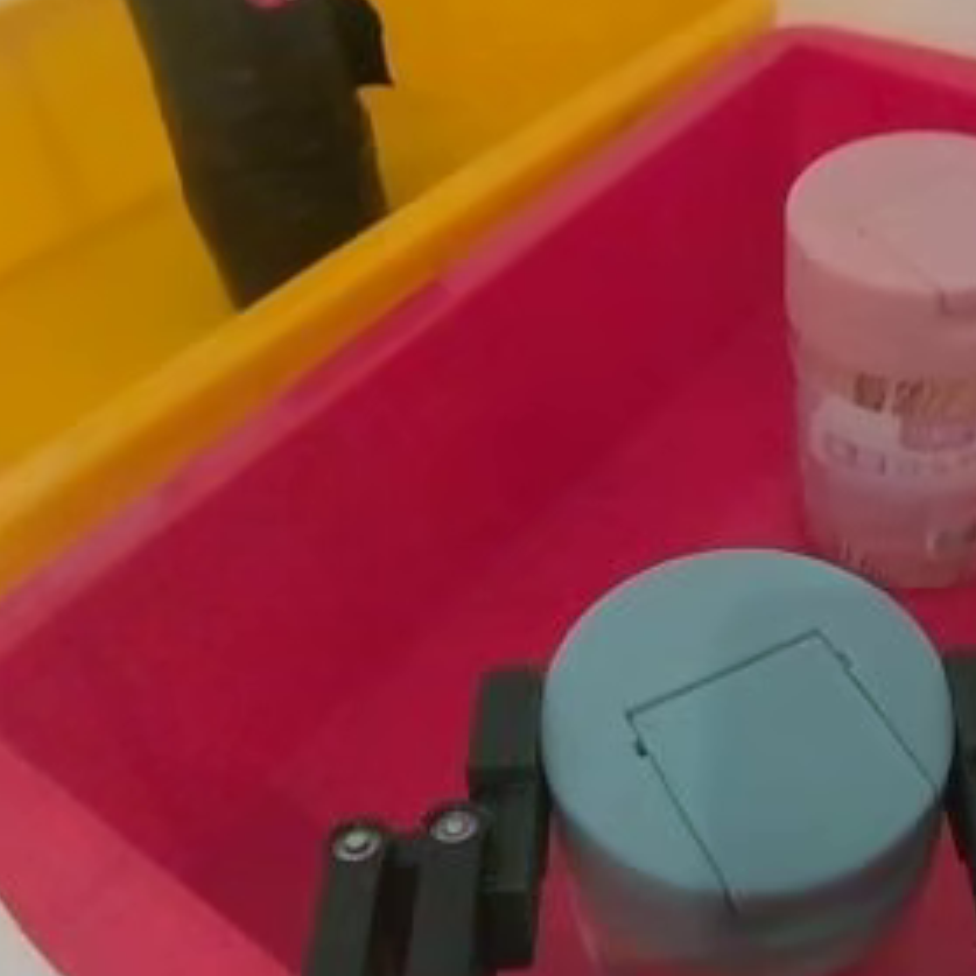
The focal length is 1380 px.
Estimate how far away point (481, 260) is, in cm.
25.9
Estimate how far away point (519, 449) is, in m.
0.282
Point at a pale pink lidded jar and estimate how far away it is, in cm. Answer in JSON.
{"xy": [921, 362], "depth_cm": 23.4}
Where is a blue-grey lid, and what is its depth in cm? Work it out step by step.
Pixel: (746, 746)
Edge pixels: (543, 767), (953, 767)
Size in the image = 953 − 543 = 410 px
Physical size ≈ 4.7 cm
Depth = focal length × physical size / size in the image = 1380 × 4.7 / 410 = 15.8 cm
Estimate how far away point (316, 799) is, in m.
0.251
